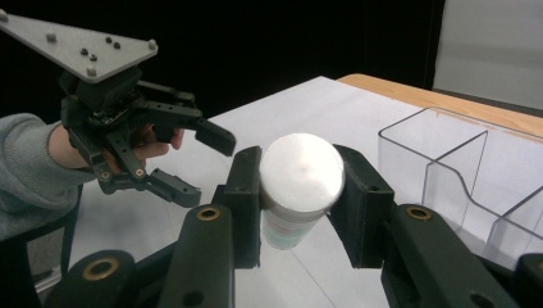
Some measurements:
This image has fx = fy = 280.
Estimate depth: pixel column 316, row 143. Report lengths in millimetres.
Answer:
The depth is 90 millimetres.
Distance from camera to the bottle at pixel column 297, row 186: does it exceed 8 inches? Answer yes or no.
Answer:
No.
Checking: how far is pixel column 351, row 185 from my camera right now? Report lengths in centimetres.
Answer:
It's about 8.2 centimetres away.
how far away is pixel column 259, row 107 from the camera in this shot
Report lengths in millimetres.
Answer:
539 millimetres.
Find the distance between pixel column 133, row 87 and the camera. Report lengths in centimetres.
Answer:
About 24.1 centimetres.
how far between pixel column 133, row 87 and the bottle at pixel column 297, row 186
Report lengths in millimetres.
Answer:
Straight line: 213 millimetres.
